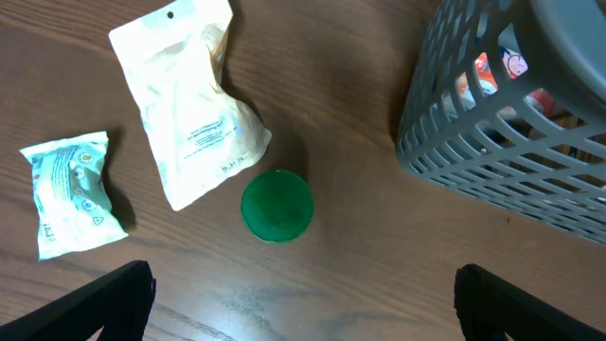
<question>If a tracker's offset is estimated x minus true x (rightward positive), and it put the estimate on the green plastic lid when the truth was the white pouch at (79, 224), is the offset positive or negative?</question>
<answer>Positive</answer>
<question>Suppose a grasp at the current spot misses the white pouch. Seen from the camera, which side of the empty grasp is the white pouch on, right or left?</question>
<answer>Left</answer>
